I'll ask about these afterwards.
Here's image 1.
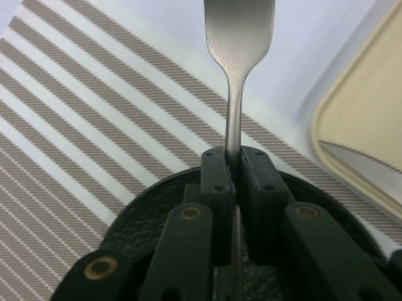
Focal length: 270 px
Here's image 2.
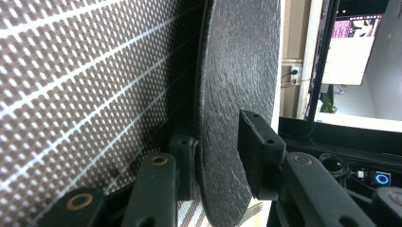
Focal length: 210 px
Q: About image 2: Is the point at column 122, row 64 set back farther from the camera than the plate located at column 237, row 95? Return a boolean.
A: false
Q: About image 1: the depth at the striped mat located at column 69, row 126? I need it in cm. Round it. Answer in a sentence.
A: The striped mat located at column 69, row 126 sits 23 centimeters from the camera.
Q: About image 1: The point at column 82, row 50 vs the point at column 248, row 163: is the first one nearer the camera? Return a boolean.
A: false
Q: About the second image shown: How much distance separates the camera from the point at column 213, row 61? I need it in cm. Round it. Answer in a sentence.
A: The depth of the point at column 213, row 61 is 11 centimeters.
